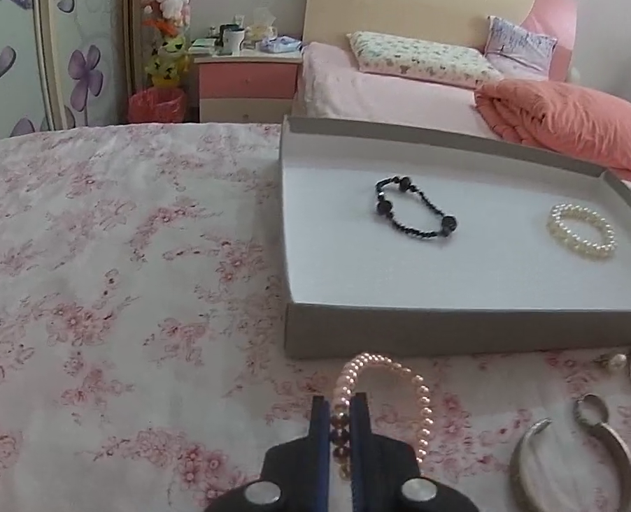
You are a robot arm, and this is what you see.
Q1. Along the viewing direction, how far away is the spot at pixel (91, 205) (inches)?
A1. 10.8 in

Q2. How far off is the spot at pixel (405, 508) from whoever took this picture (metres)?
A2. 0.068 m

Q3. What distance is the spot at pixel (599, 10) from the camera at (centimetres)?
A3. 183.7 cm

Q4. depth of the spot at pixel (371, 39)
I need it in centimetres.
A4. 176.2 cm

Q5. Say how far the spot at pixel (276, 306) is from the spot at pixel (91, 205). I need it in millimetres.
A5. 163 mm

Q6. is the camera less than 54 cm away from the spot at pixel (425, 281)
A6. Yes

